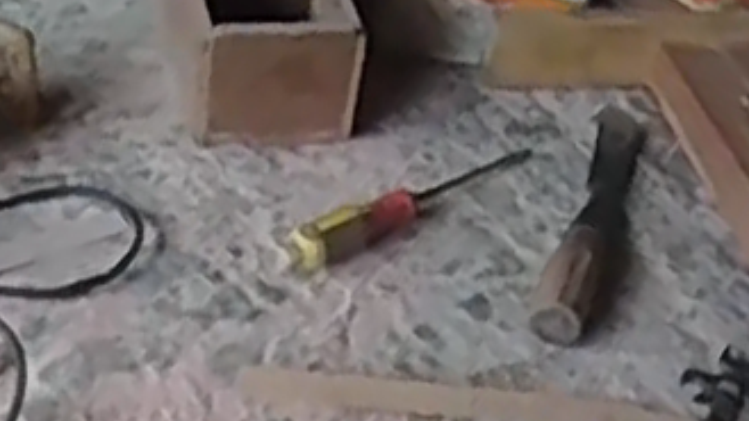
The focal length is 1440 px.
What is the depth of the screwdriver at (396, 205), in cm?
107.5
